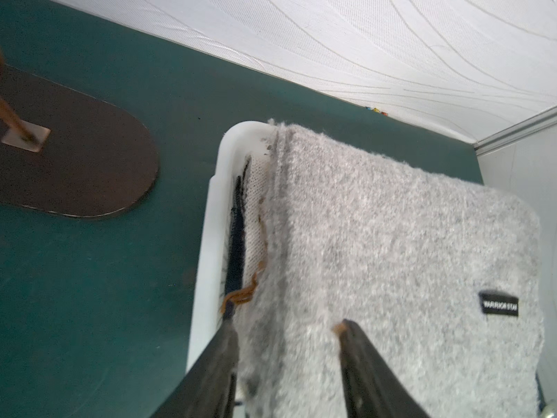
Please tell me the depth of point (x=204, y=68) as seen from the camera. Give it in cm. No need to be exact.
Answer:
I'd estimate 34 centimetres.
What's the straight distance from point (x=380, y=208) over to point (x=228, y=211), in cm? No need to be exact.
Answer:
I get 13 centimetres.
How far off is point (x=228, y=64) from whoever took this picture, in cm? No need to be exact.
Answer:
I'd say 35 centimetres.
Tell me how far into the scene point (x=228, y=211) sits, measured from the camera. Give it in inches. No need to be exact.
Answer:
The camera is 8 inches from point (x=228, y=211).
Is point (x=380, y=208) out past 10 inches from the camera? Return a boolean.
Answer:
false
